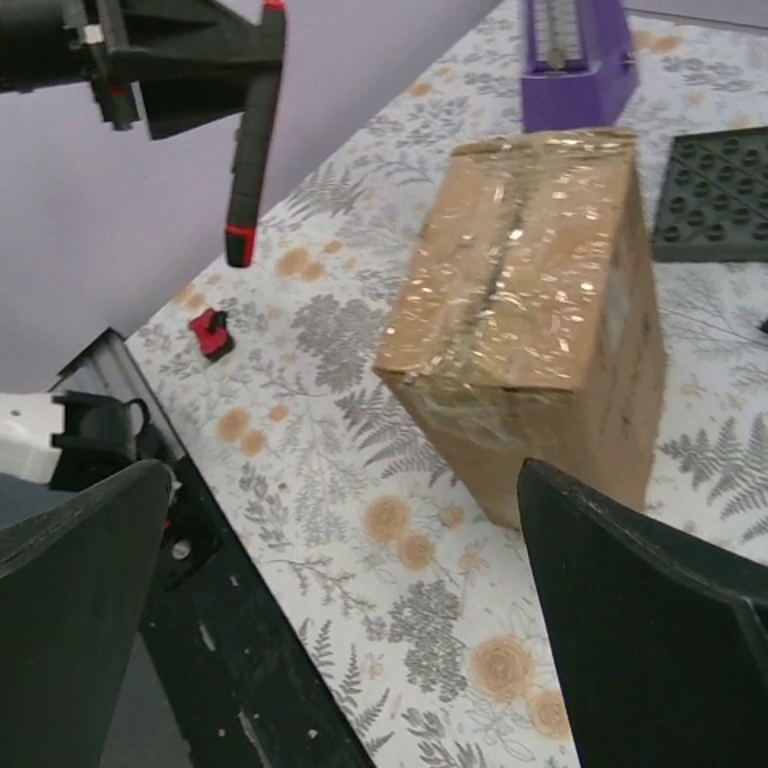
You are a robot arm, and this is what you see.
- required lateral move for the red-and-black utility knife at column 263, row 88: left
- axial distance tip to the red-and-black utility knife at column 263, row 88 (inches): 10
